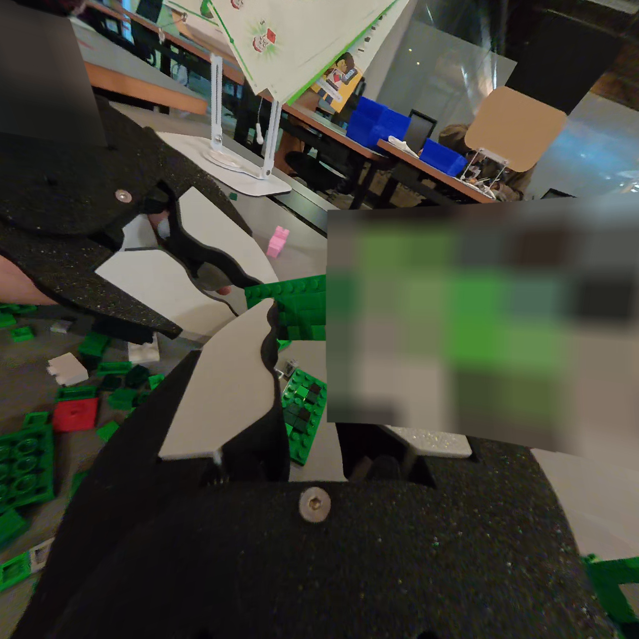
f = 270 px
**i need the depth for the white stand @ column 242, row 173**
499 millimetres.

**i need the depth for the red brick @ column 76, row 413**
133 millimetres.

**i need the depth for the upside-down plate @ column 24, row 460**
112 millimetres.

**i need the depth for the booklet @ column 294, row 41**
329 millimetres.

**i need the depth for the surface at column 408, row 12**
2790 millimetres.

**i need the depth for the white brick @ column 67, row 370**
142 millimetres.

